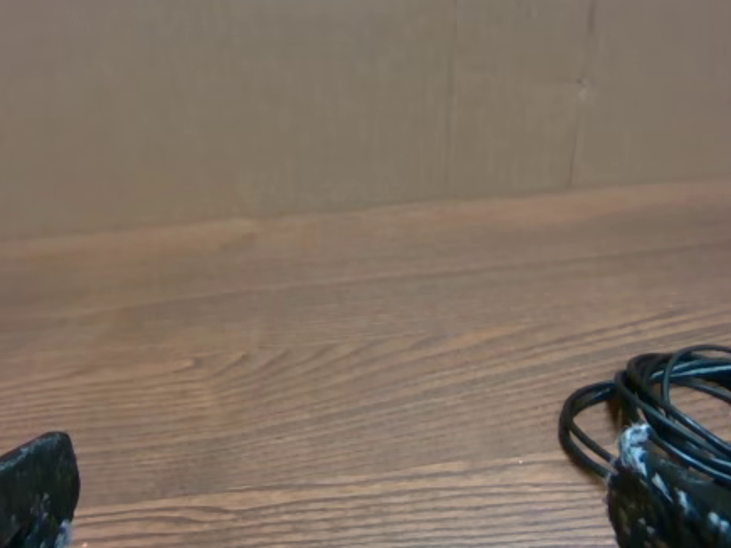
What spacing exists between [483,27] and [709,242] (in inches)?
11.90

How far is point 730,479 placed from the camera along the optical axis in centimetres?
27.2

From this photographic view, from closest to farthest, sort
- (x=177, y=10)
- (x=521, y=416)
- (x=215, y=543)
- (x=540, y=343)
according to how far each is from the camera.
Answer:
(x=215, y=543) < (x=521, y=416) < (x=540, y=343) < (x=177, y=10)

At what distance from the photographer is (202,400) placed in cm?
35.7

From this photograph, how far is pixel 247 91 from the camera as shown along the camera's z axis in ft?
1.822

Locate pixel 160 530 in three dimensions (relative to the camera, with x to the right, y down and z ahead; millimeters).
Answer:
(-105, 131, 275)

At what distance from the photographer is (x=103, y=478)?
0.305 metres

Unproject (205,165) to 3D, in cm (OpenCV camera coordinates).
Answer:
(-17.3, -11.7, 58.5)

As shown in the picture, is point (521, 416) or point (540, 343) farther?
point (540, 343)

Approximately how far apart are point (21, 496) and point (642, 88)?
0.677 metres

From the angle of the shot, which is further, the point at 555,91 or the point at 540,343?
the point at 555,91

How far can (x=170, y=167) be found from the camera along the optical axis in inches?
22.90

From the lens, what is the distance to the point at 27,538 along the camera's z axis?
0.265ft

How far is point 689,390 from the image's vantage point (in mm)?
348

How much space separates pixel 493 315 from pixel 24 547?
38.0 cm

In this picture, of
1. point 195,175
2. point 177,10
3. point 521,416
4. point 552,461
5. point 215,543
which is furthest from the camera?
point 195,175

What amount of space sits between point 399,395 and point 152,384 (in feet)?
0.561

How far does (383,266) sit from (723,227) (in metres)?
0.339

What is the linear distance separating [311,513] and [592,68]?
1.753ft

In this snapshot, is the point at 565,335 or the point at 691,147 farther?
the point at 691,147

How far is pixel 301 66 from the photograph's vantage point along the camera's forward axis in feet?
1.806

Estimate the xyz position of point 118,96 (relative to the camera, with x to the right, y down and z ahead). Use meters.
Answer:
(-0.249, -0.179, 0.542)

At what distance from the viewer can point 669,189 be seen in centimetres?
63.2
